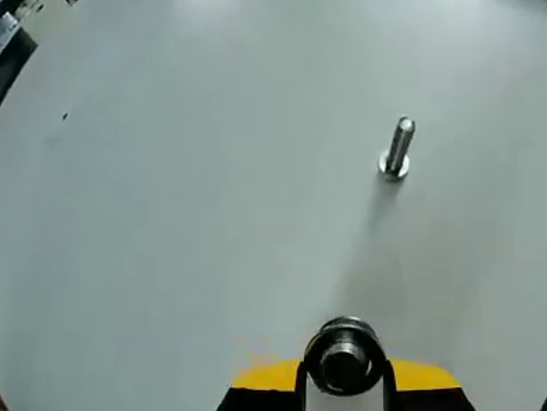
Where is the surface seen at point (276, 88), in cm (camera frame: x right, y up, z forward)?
(-0.1, 9.8, 23.3)

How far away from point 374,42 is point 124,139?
0.831ft

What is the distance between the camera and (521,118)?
17.2cm

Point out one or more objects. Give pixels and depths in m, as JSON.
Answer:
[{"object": "metal washer", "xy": [344, 358], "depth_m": 0.112}, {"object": "white round table", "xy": [182, 171], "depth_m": 0.232}, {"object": "short threaded stud", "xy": [397, 150], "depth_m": 0.151}]

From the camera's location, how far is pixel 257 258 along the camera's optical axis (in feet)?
0.635

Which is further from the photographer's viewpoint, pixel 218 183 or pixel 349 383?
pixel 218 183

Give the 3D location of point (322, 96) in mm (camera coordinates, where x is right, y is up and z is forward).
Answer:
(35, 86, 219)

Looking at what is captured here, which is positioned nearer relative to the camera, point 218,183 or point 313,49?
point 218,183

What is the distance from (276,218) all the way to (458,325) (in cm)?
14.0

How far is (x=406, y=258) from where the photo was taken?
0.168 metres

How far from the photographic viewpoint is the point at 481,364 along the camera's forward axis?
133mm

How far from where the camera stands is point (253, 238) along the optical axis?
0.199 meters

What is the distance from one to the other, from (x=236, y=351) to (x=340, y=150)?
0.512 feet

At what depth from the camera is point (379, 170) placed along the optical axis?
0.189m

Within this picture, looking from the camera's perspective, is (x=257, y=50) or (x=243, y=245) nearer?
(x=243, y=245)

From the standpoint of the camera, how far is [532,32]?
0.635 ft

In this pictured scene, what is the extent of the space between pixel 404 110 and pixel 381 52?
0.223 ft

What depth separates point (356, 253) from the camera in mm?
178
